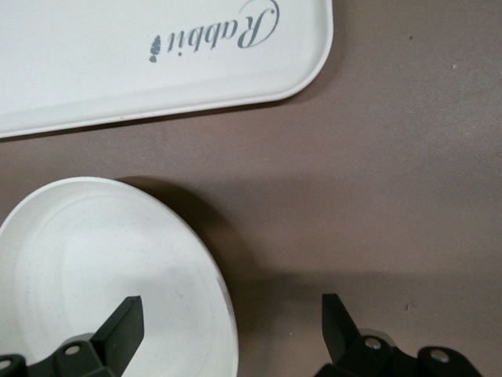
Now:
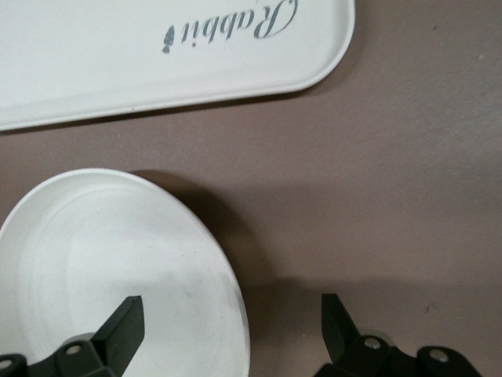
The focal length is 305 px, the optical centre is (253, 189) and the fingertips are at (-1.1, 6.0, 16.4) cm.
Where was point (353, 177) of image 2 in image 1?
[335, 182]
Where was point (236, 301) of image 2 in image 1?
[224, 303]
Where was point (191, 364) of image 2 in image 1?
[184, 361]
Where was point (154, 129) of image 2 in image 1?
[143, 137]
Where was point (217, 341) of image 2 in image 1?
[208, 340]
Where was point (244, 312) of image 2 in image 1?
[232, 313]
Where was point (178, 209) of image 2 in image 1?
[167, 215]
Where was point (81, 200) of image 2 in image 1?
[74, 206]
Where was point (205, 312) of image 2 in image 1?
[196, 312]
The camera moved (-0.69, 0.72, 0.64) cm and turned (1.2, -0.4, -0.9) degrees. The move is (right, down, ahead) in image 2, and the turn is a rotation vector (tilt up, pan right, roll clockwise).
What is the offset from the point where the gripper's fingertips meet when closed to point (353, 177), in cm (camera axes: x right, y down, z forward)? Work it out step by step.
In image 1: (335, 182)
Lens distortion: small
With the camera's turn undone = (335, 182) rotated by (-1.2, 0.4, 0.9) degrees = (337, 190)
Parallax in x = 337 - 353 = -16 px
Pixels from centre = 337 - 253 = 84 px
Depth = (focal length * move right - pixels from centre * move ahead) / parallax = (305 * (-0.69) - 84 * 0.64) / (-16) = (-210.45 - 53.76) / (-16) = -264.21 / (-16) = 16.5 cm
Right of the camera = (x - centre x) * depth / focal length = (353 - 253) * 16.5 / 305 = 5.4 cm
Down from the camera = (y - centre y) * depth / focal length = (177 - 189) * 16.5 / 305 = -0.6 cm
Offset = (right, down, depth) - fingertips = (5.4, -0.6, 16.5) - (-1.1, 6.0, 16.4) = (6.5, -6.6, 0.1) cm
Between the fingers? no
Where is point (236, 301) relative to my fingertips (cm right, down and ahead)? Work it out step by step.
In image 1: (224, 303)
Lens distortion: small
With the camera's turn undone = (224, 303) rotated by (-1.2, 0.4, 0.9) degrees = (224, 310)
Parallax in x = 224 - 236 = -12 px
Pixels from centre = 224 - 253 = -29 px
Depth = (focal length * move right - pixels from centre * move ahead) / parallax = (305 * (-0.69) - (-29) * 0.64) / (-12) = (-210.45 - (-18.56)) / (-12) = -191.89 / (-12) = 16.0 cm
Right of the camera = (x - centre x) * depth / focal length = (236 - 253) * 16.0 / 305 = -0.9 cm
Down from the camera = (y - centre y) * depth / focal length = (301 - 189) * 16.0 / 305 = 5.9 cm
Offset = (right, down, depth) - fingertips = (-0.9, 5.9, 16.0) - (-1.1, 6.0, 16.4) = (0.2, -0.1, -0.4) cm
Between the fingers? yes
